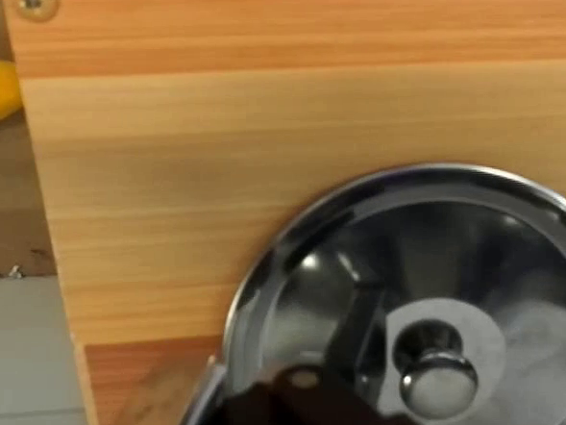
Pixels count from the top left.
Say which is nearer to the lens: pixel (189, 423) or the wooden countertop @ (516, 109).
pixel (189, 423)

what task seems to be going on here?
Probably handling a pot or pan lid

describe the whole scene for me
A shiny round metal lid with a knob sits at the lower right on a striped wooden surface, partly cut off by the frame. A dark, blurry part of the gripper shows at the bottom edge. Along the left side there's a bit of something yellow, a brownish area and a pale grey surface.

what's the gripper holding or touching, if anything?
Unclear, its dark tip is over the metal lid

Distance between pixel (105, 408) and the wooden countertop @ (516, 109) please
around 5 inches

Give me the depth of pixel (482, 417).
around 7 inches

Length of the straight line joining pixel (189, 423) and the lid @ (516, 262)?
around 3 inches

